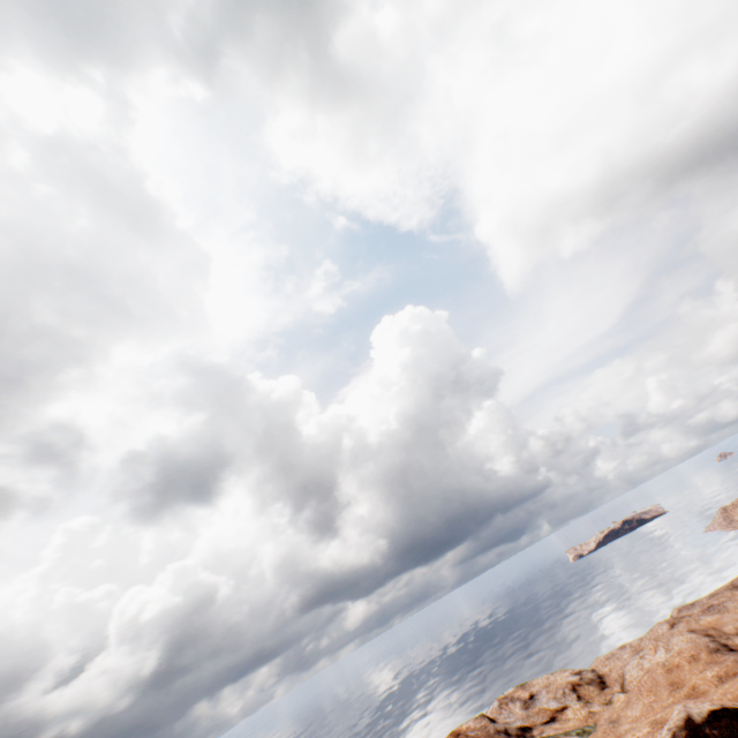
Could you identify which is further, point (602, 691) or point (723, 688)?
point (602, 691)

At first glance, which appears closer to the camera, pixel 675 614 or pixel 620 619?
pixel 675 614

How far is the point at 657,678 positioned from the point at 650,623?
58510mm

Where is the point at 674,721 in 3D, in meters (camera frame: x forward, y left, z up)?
(13.86, -11.46, -13.23)

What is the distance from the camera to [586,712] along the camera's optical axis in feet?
94.4

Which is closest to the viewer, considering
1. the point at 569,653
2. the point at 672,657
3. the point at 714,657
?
the point at 714,657

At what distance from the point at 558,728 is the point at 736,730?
19.5m

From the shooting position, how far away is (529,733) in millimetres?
27094

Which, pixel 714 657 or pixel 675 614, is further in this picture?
pixel 675 614

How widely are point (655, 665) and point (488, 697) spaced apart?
66.2m

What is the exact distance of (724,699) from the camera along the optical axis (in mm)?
17797

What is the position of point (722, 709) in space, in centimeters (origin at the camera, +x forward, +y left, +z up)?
(1419, -1359, -1310)

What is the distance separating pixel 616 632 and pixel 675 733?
81.3 meters

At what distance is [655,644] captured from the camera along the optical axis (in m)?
34.1

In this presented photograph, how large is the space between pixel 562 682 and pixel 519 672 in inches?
2356

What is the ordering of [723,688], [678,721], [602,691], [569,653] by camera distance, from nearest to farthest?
[678,721]
[723,688]
[602,691]
[569,653]

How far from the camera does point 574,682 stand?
34.0 m

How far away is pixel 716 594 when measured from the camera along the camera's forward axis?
43844 mm

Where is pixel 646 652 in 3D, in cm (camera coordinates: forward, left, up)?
(3416, -2567, -2620)

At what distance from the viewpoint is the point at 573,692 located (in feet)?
107

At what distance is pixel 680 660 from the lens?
91.4 ft

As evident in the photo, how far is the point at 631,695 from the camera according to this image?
1093 inches

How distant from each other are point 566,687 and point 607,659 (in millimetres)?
11264
